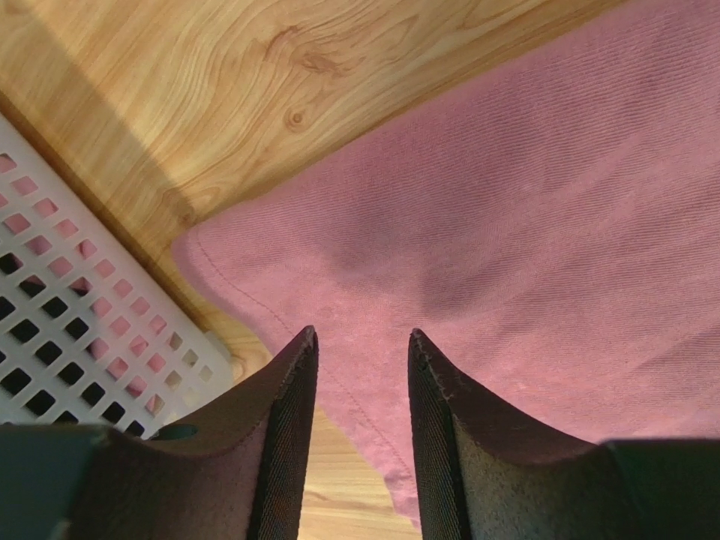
Operator: What's the 3D distance the surface at <544, 222> to the surface at <373, 88>?
Robot: Estimated: 5.7cm.
Operator: the surface at <556, 427> further than 30cm from cam
Return a boolean.
Robot: false
Operator: What depth would a depth sensor at the camera report for the surface at <544, 222>?
Robot: 12.9cm or so.
Operator: Say whether the surface at <82, 134> is located less than 11cm from the camera that shot this. Return a boolean.
Robot: false
Operator: please estimate depth for the surface at <418, 177>
Robot: It's roughly 13.6cm from the lens.
Operator: How far is the surface at <616, 106> to the surface at <556, 427>?
Robot: About 11.3cm, straight-line.
Operator: Work out how far the surface at <176, 115> is from the camera's viewpoint.
Robot: The camera is 16.3cm from the surface at <176, 115>.
